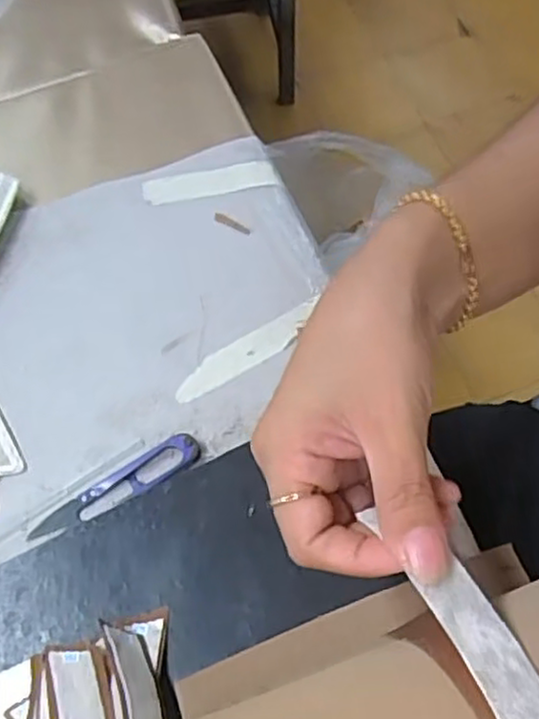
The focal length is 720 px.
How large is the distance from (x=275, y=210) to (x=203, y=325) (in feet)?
0.30

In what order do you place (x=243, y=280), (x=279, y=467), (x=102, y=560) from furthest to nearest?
(x=243, y=280), (x=102, y=560), (x=279, y=467)

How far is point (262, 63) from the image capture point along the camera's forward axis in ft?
5.05

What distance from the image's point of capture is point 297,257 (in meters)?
0.46

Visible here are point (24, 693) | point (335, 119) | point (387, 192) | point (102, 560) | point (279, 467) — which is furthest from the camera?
point (335, 119)

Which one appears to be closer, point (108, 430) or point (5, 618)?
point (5, 618)

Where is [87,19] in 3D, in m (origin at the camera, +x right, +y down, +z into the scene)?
(-0.134, -0.246, 0.584)

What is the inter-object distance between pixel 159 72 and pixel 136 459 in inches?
11.39

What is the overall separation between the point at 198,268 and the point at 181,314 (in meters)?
0.03

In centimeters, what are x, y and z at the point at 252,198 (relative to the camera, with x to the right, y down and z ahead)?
(-1.0, -9.9, 47.9)

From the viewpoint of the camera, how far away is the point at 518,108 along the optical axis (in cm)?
157.7

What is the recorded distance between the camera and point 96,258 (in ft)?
1.50

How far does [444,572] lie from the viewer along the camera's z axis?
0.721 ft

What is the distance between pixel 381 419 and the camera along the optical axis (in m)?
0.24

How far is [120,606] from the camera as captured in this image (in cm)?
33.8

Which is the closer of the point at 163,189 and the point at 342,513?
the point at 342,513

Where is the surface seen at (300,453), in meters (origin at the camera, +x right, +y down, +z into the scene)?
(0.011, 0.033, 0.246)

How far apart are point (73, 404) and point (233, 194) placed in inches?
6.70

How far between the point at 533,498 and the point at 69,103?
16.25 inches

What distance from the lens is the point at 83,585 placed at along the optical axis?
0.34m

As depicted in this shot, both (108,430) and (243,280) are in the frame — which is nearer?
(108,430)

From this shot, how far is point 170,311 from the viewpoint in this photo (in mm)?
442

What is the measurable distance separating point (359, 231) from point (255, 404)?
28.0 centimetres
